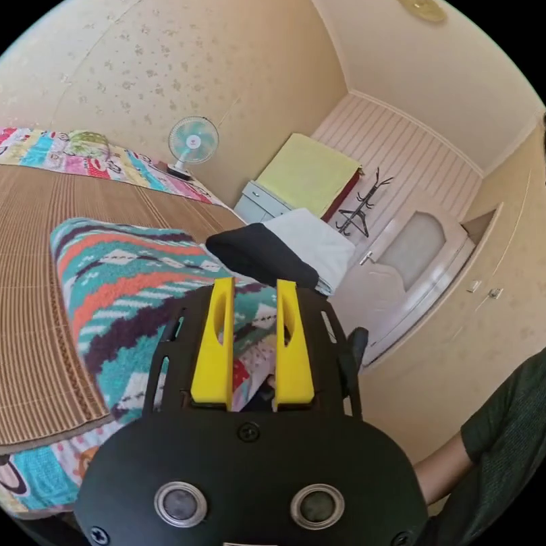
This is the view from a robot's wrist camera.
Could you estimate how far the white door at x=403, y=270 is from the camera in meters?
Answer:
2.20 m
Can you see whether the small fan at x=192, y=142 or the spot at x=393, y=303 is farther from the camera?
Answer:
the spot at x=393, y=303
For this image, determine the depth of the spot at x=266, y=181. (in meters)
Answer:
2.33 m
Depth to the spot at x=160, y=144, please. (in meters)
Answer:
1.30 m
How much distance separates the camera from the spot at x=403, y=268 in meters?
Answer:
2.21 m
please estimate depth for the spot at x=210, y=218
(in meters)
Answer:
0.97 m
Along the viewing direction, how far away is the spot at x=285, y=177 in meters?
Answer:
2.24 m
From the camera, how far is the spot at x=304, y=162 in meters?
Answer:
2.16 m
